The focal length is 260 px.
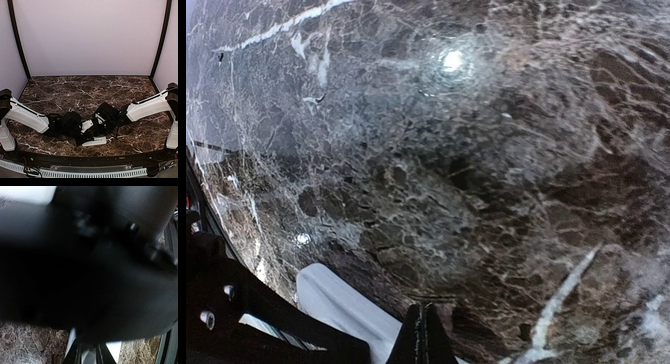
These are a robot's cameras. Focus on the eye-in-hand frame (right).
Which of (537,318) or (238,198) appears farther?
(238,198)

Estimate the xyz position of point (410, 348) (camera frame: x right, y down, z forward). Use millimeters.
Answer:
(-3, 47, 64)

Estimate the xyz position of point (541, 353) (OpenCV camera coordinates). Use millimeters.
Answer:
(45, 63, 74)

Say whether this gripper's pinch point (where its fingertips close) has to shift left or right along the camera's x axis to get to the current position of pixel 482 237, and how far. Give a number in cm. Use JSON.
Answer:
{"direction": "right", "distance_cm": 1.9}

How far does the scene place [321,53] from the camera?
10.3 cm

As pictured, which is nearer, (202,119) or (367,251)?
(367,251)

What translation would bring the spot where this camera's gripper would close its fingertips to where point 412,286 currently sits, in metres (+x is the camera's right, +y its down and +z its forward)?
(-0.004, -0.010, 0.005)

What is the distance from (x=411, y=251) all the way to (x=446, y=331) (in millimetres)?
38

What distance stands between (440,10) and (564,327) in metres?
0.113

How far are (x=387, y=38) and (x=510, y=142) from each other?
0.058m

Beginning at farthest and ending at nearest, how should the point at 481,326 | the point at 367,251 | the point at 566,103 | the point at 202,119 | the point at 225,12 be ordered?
the point at 202,119 → the point at 225,12 → the point at 367,251 → the point at 481,326 → the point at 566,103

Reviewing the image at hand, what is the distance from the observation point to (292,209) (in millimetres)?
134

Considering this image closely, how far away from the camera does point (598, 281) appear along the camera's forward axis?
6.2cm

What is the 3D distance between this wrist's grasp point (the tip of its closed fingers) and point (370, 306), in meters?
0.029

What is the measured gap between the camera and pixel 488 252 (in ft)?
0.262

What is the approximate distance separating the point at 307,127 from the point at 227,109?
0.424 feet

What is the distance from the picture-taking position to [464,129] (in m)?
0.077

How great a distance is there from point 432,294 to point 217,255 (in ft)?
0.324

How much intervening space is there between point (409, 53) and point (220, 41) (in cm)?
23.7

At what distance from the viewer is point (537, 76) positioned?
63 millimetres

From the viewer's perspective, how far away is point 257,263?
185mm

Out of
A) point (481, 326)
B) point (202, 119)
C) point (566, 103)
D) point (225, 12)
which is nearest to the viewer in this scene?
point (566, 103)

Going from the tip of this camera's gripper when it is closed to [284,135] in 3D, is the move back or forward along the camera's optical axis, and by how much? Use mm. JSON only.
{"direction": "forward", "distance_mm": 33}

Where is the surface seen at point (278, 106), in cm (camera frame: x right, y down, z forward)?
(-8.0, -4.2, 12.6)

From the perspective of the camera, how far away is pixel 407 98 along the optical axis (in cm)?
8.5

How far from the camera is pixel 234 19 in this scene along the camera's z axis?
156 millimetres

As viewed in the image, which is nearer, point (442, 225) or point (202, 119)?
point (442, 225)
